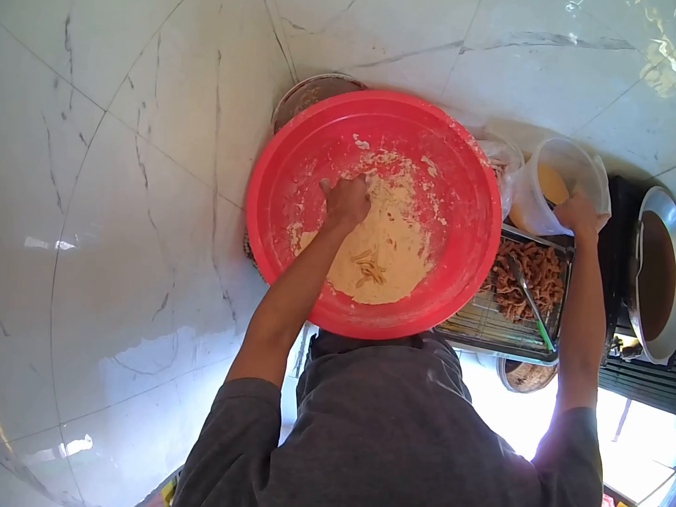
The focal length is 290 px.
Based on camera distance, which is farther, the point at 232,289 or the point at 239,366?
the point at 232,289

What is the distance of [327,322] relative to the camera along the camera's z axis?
46.6 centimetres

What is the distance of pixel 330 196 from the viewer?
0.523m

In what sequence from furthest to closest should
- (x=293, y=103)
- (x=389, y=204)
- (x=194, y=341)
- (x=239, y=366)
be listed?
(x=389, y=204) → (x=293, y=103) → (x=194, y=341) → (x=239, y=366)

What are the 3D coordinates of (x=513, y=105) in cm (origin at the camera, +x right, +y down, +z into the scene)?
(33.1, -27.8, 41.8)

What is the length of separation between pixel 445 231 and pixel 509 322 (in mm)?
269

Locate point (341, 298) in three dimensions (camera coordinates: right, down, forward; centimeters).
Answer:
(0.6, 8.7, 56.1)

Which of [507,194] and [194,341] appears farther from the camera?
[507,194]

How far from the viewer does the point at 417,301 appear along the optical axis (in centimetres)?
51.7

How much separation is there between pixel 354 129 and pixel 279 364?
0.474 m

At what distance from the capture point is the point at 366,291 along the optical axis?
575 mm

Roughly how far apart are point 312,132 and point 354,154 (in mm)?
131

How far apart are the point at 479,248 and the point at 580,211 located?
20.2cm

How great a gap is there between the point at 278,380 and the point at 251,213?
0.287 meters

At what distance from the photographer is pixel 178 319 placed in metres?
0.362

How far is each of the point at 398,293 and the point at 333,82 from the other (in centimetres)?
44.2

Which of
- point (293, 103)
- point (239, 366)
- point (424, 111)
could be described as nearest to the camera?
point (239, 366)

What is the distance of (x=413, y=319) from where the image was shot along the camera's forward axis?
455mm

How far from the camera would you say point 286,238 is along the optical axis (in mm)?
564

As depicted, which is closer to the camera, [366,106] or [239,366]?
[239,366]

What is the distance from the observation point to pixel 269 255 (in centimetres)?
48.4

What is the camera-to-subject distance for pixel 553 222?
42.4 cm

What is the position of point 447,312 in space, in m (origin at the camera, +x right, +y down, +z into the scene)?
(0.176, 0.097, 0.437)
